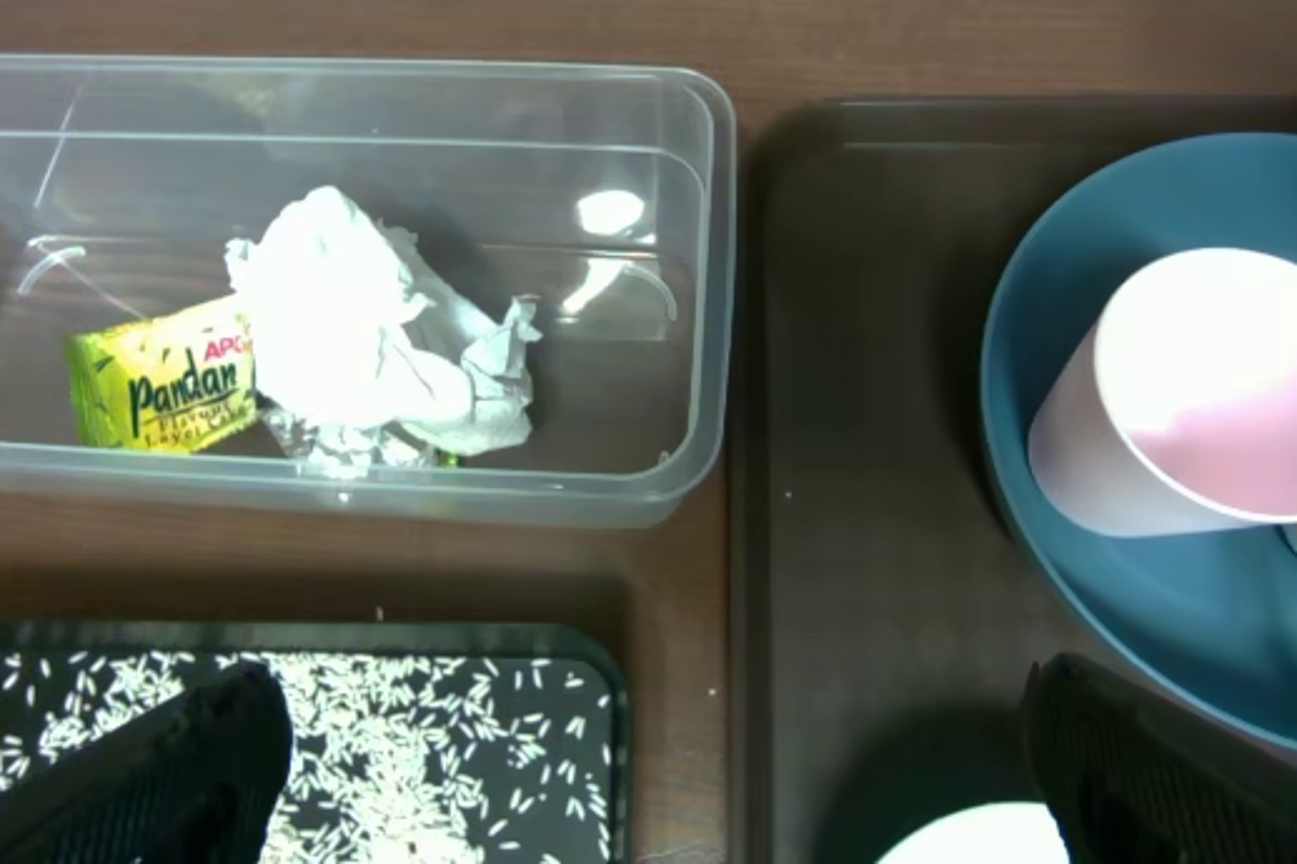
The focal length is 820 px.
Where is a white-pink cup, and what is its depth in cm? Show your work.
Pixel: (1245, 391)
Edges: (1200, 248), (1228, 530)
Size in pixels = √((1228 − 1200)² + (530 − 248)²) = 283 px
Real size ≈ 7.7 cm
Depth = focal length × real size / size in pixels = 820 × 7.7 / 283 = 22.3 cm
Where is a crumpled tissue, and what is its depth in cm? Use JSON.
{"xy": [354, 314], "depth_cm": 25.3}
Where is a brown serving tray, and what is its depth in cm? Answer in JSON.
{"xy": [847, 464], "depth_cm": 29.8}
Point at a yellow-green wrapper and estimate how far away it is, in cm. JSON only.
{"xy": [158, 381], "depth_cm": 30.7}
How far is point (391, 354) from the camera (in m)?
0.25
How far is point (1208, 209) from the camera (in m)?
0.30
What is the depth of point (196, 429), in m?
0.31
